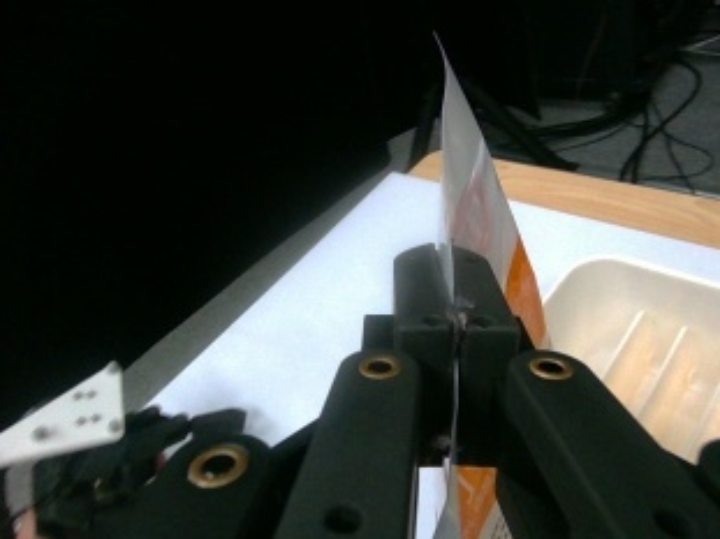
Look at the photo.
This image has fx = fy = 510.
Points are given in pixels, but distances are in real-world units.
the spot at [515, 153] ↔ the spot at [109, 285] distance - 1.2 meters
the spot at [674, 38] distance from lens - 1.6 meters
est. distance the spot at [304, 394] to the spot at [429, 63] - 1.3 meters
est. distance the spot at [538, 207] to the spot at [174, 320] - 1.2 meters
camera depth of the spot at [304, 394] - 0.4 meters
proximity winner the spot at [538, 207] vs the spot at [174, 320] - the spot at [538, 207]
the spot at [109, 285] z distance from camera - 1.3 meters
